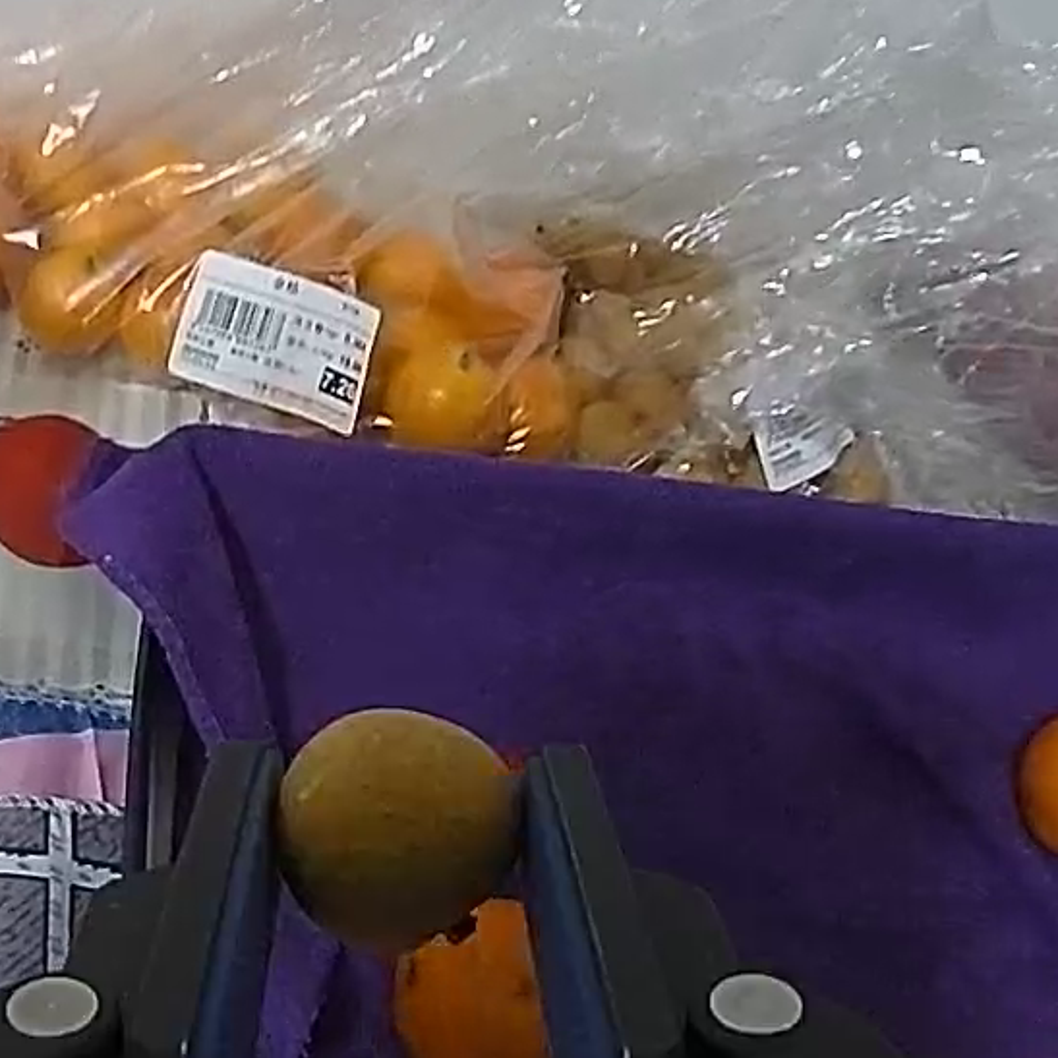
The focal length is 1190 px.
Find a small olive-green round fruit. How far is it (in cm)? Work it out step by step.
Position in the image: (399, 807)
Opposite edges: (308, 911), (478, 740)
Apparent span = √((478 − 308)² + (911 − 740)²) = 241 px
Real span ≈ 2.4 cm
Depth = focal length × real span / apparent span = 1190 × 2.4 / 241 = 11.9 cm
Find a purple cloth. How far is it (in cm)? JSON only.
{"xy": [807, 693], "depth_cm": 31.1}
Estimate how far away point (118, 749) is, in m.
0.258
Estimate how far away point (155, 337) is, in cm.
32.6
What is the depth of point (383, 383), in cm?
32.3
